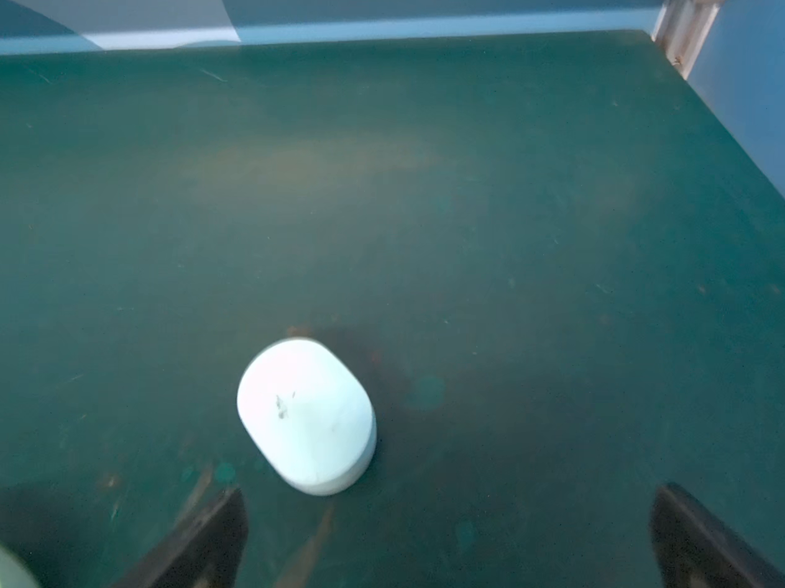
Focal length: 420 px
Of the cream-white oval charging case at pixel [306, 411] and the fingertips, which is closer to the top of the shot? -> the cream-white oval charging case at pixel [306, 411]
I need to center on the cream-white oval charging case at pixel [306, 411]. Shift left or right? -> left
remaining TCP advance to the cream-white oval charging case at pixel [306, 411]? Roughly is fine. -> roughly 6 cm
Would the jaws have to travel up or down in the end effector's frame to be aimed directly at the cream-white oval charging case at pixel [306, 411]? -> down
